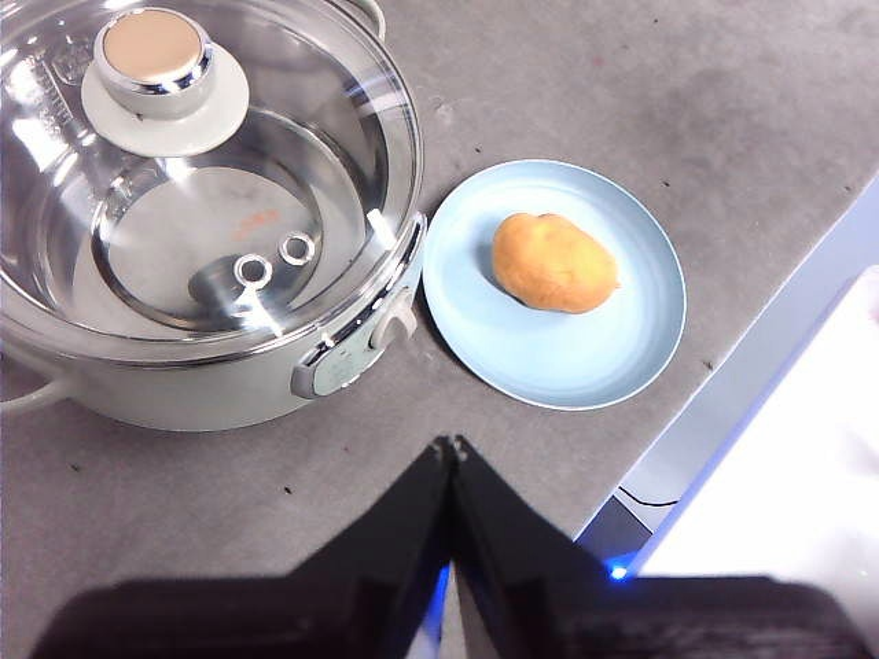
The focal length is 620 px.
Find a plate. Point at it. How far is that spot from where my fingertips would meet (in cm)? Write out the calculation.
Where the fingertips would meet: at (449, 456), depth ≈ 13.3 cm
Plate: at (556, 360), depth ≈ 45.0 cm
Ahead = object depth - fingertip depth = 45.0 - 13.3 = 31.7 cm
Right of the fingertips ≈ 7.7 cm
Down from the fingertips ≈ -0.5 cm
Total distance = sqrt(ahead^2 + right^2 + down^2) = sqrt(31.7^2 + 7.7^2 + (-0.5)^2) = 32.6 cm
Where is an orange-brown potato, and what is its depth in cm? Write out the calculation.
Location: (547, 261)
Edges: (494, 260), (616, 265)
Apparent span = sqrt((616 - 494)^2 + (265 - 260)^2) = 122 px
Actual span ≈ 8.6 cm
Distance from the camera = focal length * actual span / apparent span = 620 * 8.6 / 122 = 43.7 cm
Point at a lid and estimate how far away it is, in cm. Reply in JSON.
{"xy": [294, 137], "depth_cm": 41.3}
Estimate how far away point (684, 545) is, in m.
0.428
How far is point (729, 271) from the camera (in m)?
0.511
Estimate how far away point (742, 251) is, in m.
0.520
